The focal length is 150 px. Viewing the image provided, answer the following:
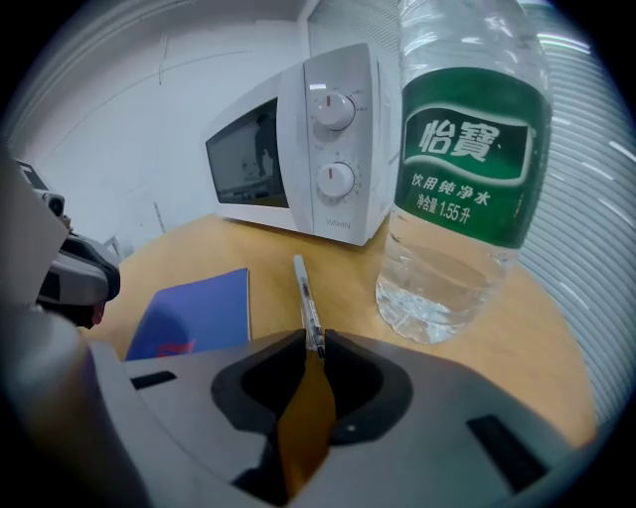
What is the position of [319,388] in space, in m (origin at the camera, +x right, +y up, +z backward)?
(0.002, -0.086, -0.079)

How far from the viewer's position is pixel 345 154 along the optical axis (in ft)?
0.466

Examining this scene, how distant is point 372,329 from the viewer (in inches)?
4.43

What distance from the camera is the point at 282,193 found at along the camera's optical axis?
0.720 feet

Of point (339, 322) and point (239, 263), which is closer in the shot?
point (339, 322)

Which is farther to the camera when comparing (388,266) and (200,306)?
(200,306)

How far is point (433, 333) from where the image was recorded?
84mm

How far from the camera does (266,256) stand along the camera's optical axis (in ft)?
0.706

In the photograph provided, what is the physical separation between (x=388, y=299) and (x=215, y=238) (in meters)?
0.337

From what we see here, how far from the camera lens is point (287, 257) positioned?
0.210m

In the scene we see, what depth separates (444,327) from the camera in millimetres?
77

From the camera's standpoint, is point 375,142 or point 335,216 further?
point 335,216

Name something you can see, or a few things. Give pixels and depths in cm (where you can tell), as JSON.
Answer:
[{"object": "pen", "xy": [305, 298], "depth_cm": 14.3}, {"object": "upright water bottle", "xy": [468, 179]}]

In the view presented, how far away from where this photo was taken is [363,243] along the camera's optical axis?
18.8cm

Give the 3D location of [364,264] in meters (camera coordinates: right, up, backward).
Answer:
(0.061, -0.011, -0.188)

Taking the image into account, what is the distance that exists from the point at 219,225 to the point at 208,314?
31.6cm

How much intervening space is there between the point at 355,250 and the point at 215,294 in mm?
192
